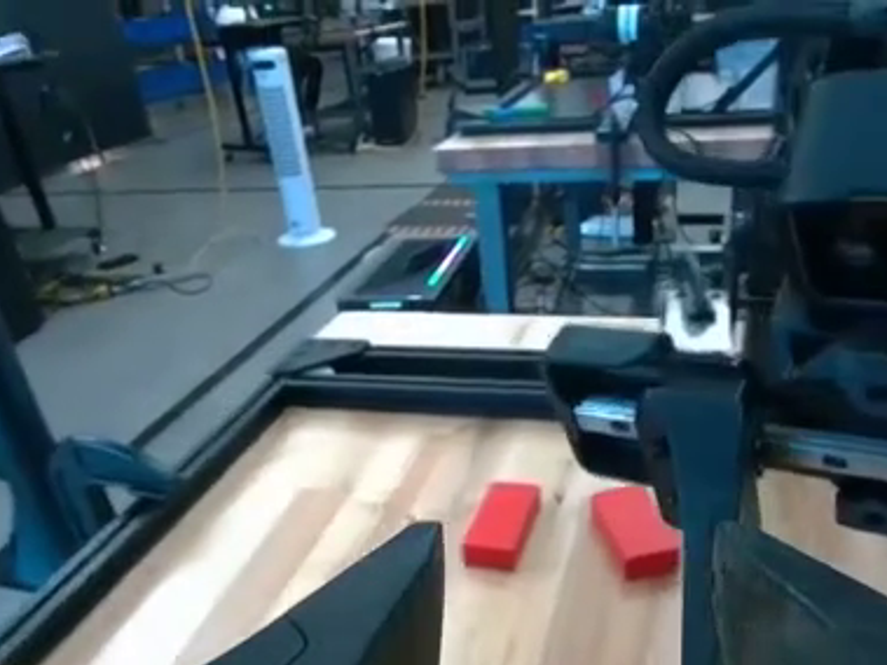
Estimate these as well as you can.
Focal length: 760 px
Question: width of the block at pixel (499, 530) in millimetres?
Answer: Approx. 33 millimeters.

